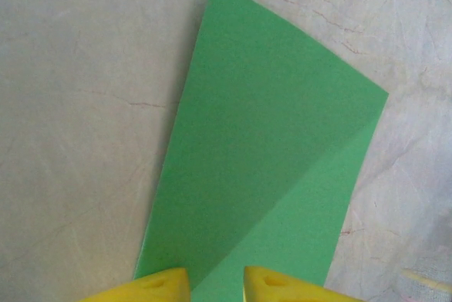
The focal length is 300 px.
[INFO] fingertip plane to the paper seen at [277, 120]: 0.027 m.
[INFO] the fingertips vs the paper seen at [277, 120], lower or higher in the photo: Lower.
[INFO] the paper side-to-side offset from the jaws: 0.021 m to the right.
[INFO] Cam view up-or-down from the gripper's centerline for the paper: Up.
